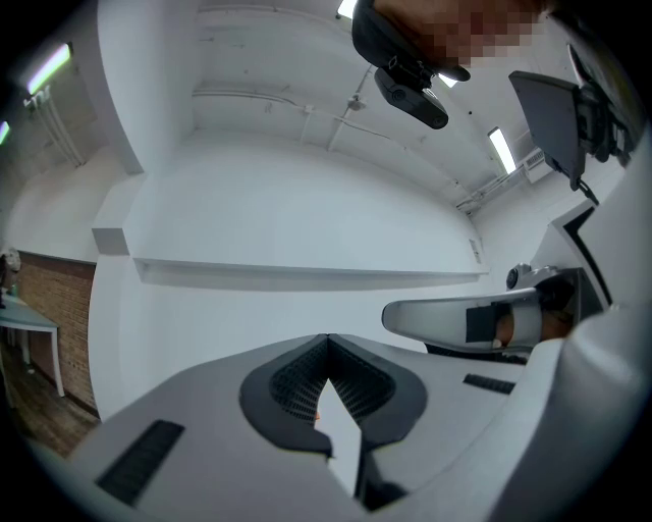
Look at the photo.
nearer to lens (point (301, 193) / point (449, 172)):
point (301, 193)
point (385, 238) range from camera:
1.53m
point (404, 280) camera distance:
1.66m
point (352, 171) camera distance:
1.75m
point (186, 241) depth estimate:
0.87m
point (316, 193) depth value:
1.41m
